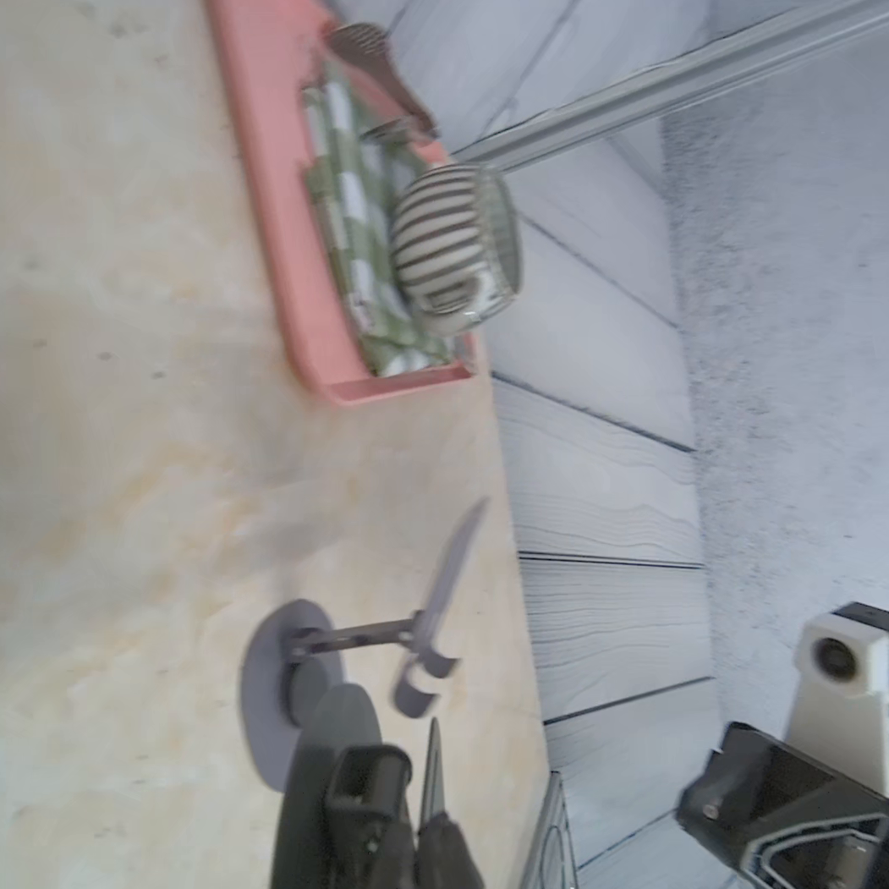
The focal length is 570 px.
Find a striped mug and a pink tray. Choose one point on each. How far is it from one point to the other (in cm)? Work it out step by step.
Striped mug: pixel (455, 235), depth ≈ 37.0 cm
Pink tray: pixel (269, 16), depth ≈ 29.8 cm
Offset across the image ≈ 12.8 cm
Depth offset = 37.0 - 29.8 = 7.2 cm
Distance = sqrt(offset across the image^2 + depth offset^2) = sqrt(12.8^2 + 7.2^2) = 14.7 cm
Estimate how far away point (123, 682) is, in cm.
19.7
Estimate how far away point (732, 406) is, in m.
0.614
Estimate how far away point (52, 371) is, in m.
0.184
